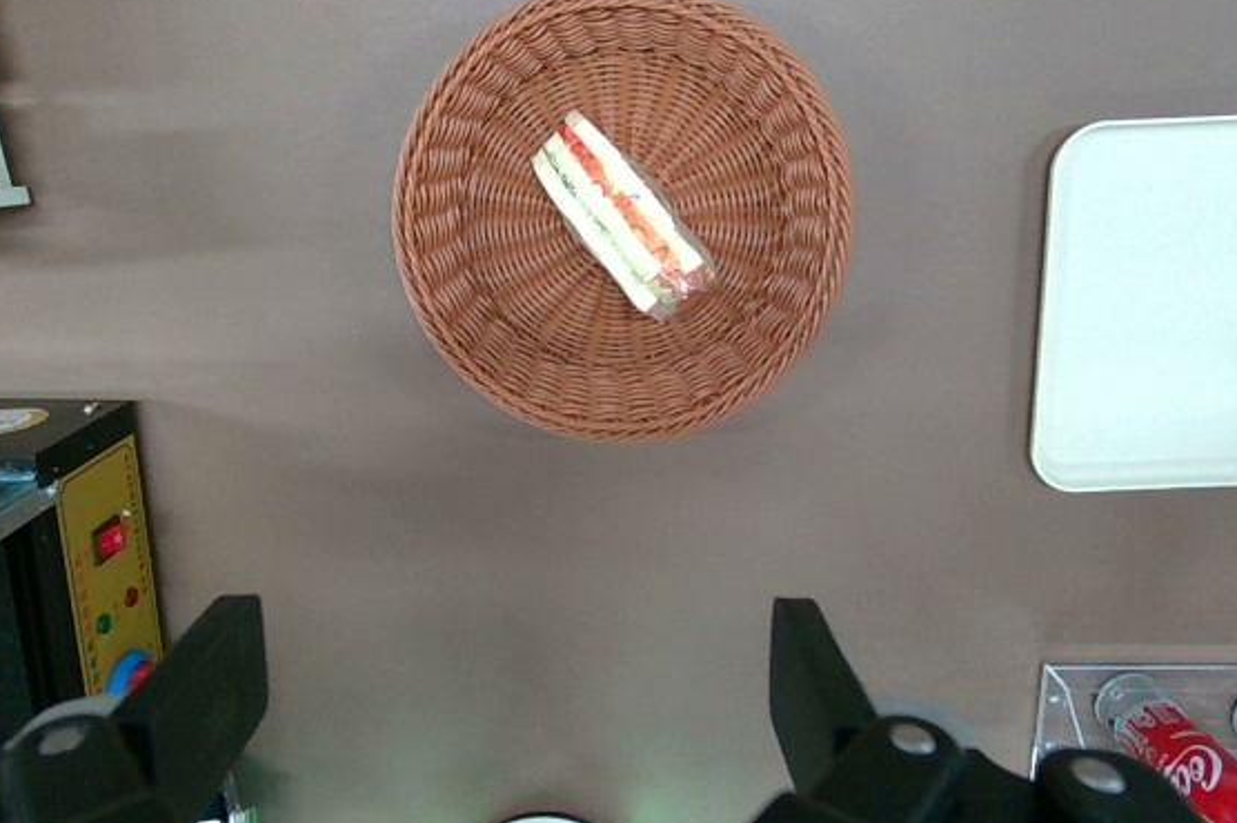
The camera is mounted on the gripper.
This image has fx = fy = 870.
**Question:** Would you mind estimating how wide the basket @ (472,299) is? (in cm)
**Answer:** 29.4

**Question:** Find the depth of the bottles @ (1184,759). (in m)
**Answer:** 0.597

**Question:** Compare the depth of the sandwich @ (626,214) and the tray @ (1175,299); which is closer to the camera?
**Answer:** sandwich

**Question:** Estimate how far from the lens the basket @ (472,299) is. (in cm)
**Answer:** 60.0

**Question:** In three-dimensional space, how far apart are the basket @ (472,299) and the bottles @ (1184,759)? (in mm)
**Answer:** 589

